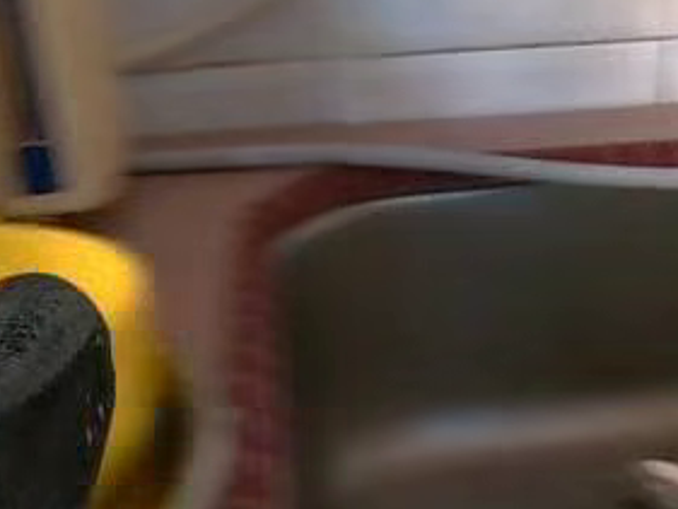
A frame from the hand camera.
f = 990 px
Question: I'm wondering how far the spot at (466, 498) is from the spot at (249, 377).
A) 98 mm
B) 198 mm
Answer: B) 198 mm

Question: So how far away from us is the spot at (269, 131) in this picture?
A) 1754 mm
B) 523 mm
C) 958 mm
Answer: B) 523 mm

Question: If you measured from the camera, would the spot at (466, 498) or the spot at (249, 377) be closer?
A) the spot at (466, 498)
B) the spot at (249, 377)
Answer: B) the spot at (249, 377)

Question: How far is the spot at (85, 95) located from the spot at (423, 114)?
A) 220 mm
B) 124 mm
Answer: A) 220 mm

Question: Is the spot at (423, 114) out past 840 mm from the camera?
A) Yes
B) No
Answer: B) No

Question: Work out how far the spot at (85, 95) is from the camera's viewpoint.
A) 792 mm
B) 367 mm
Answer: B) 367 mm

